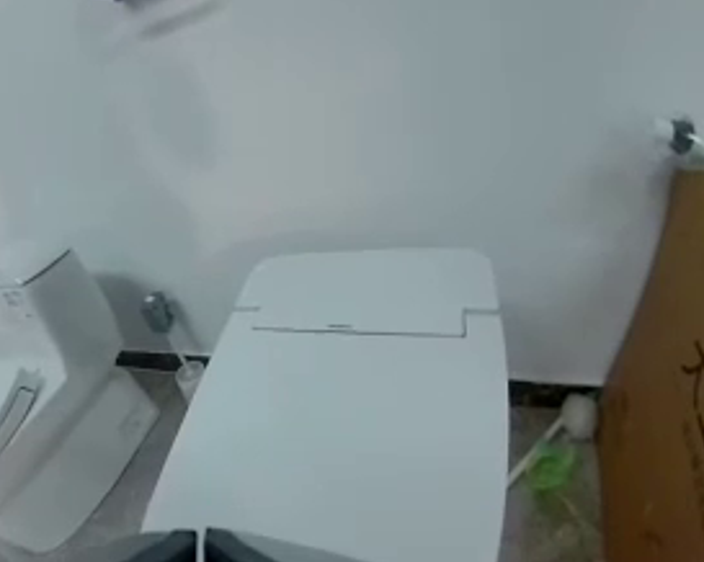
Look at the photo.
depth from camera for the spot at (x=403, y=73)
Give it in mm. 617
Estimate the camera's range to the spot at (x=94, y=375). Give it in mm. 755
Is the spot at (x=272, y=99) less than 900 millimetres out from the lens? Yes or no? yes
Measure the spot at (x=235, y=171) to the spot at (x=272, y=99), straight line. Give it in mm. 160
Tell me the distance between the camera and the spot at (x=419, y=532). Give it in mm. 335
